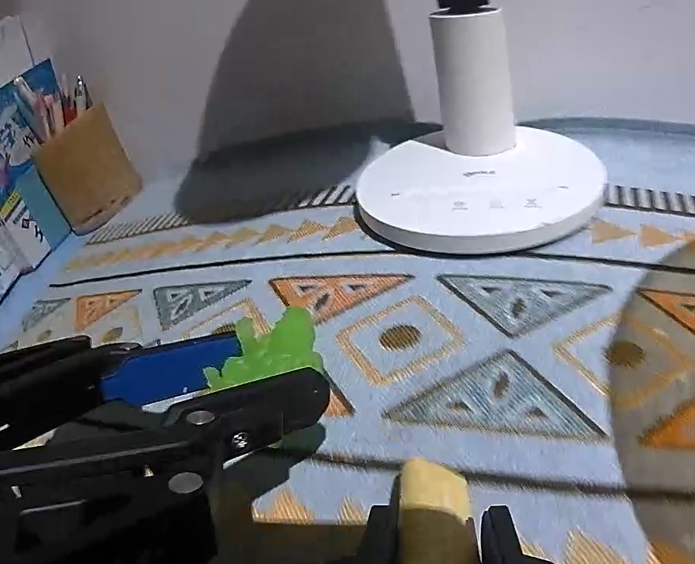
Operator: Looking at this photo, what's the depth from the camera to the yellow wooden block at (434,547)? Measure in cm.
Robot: 9.8 centimetres
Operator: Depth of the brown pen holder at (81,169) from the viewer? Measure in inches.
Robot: 17.6 inches
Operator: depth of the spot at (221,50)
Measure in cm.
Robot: 39.9 centimetres
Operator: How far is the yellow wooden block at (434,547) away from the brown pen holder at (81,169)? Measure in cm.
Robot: 50.4 centimetres
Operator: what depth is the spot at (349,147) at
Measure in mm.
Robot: 408 millimetres
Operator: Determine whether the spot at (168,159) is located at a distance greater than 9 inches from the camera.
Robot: yes
